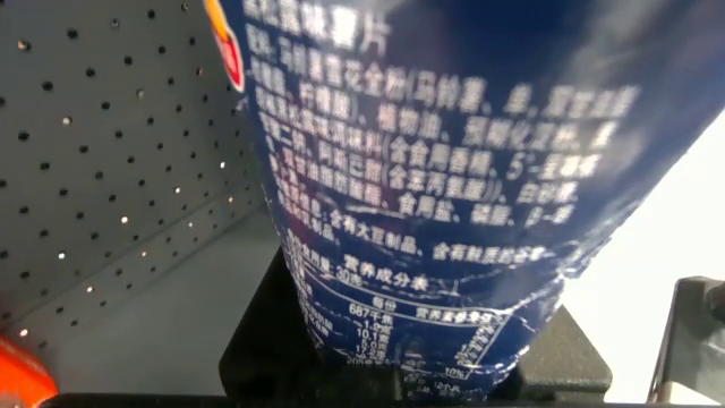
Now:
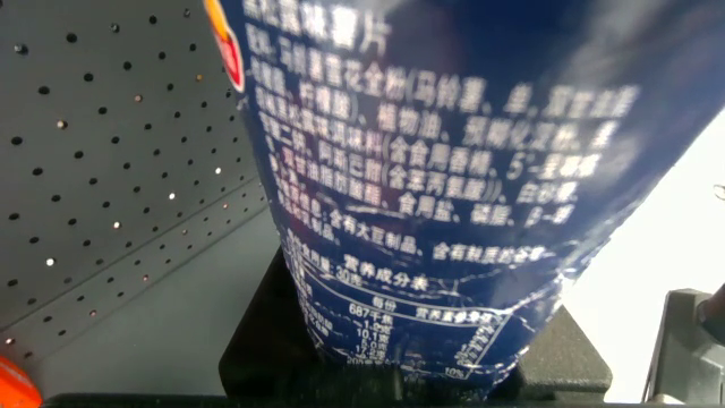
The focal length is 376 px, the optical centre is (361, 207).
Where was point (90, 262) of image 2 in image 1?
[98, 255]
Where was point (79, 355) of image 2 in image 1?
[91, 345]
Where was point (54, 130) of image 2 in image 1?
[60, 126]
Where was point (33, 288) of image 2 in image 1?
[45, 280]
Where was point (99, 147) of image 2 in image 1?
[103, 142]
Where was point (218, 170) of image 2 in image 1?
[222, 164]
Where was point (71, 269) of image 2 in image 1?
[81, 261]
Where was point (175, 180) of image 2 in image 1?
[178, 174]
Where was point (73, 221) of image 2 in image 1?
[80, 215]
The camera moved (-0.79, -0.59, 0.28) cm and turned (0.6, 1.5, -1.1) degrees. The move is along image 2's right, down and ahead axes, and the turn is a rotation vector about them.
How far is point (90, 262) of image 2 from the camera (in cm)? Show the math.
Match in image 1: (98, 255)
Lens distortion: small
With the camera's turn undone = (98, 255) rotated by (-0.6, -1.5, 1.1) degrees = (82, 255)
Parallax in x = 82 - 90 = -8 px, too small to triangulate
Estimated depth: about 29.6 cm
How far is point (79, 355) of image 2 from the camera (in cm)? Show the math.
Match in image 1: (91, 345)
Lens distortion: small
With the camera's turn undone = (91, 345) rotated by (-0.6, -1.5, 1.1) degrees = (72, 347)
Parallax in y = 347 - 355 = -8 px, too small to triangulate
Estimated depth: about 31.0 cm
